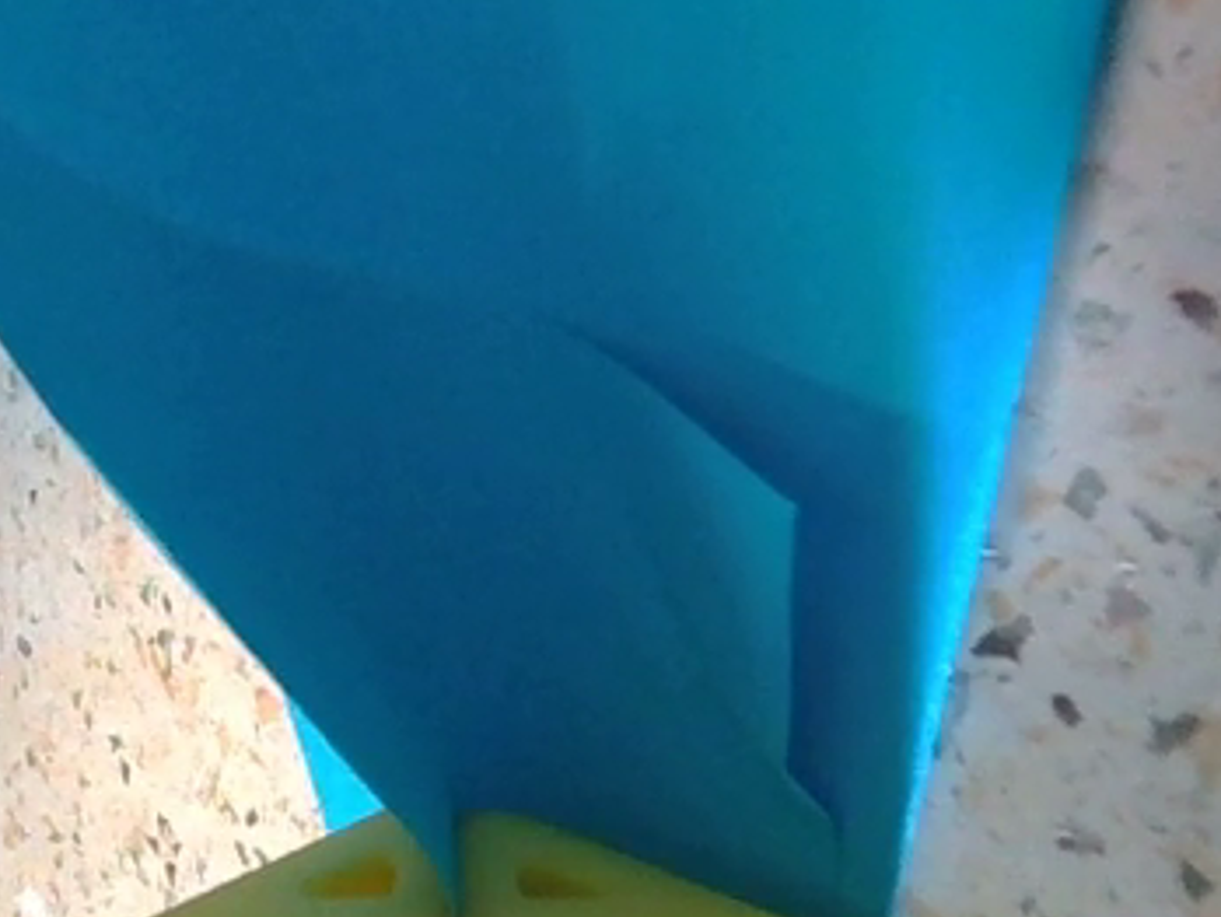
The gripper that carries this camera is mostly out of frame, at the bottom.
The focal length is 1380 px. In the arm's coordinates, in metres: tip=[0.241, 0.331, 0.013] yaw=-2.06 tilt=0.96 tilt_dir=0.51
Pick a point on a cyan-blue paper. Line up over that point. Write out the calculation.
Cyan-blue paper: pixel (456, 8)
Where the gripper would land: (546, 856)
Offset right in the picture ~ 0.003 m
Offset up in the picture ~ 0.058 m
Picture right, in the arm's axes = (cos(yaw), sin(yaw)) = (cos(-2.06), sin(-2.06)) = (-0.470, -0.883)
Picture up, in the arm's axes = (-sin(yaw), cos(yaw)) = (0.883, -0.470)
Move = offset right * picture right + offset up * picture up = 0.003 * (-0.470, -0.883) + 0.058 * (0.883, -0.470) = (0.050, -0.030) m
Target = tip + move = (0.241, 0.331) + (0.050, -0.030) = (0.291, 0.301) m
Distance to move = sqrt(0.050**2 + (-0.030)**2) = 0.058 m
Already lined up (within 0.02 m)? 0.058 >= 0.02, so no
